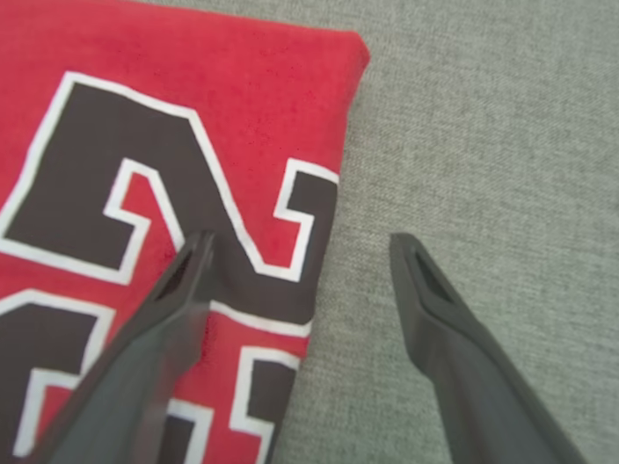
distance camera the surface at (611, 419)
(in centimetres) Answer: Roughly 10.9 cm.
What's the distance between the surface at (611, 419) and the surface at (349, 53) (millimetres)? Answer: That's roughly 111 mm.
